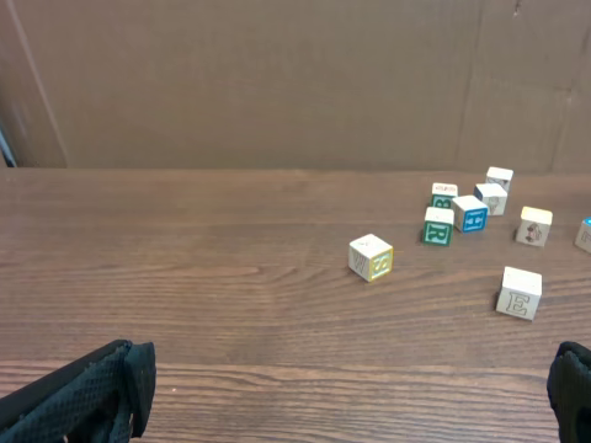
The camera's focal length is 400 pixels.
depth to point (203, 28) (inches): 23
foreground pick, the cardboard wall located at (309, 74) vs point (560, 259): point (560, 259)
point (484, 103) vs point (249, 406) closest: point (249, 406)
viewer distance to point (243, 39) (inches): 23
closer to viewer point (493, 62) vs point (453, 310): point (453, 310)
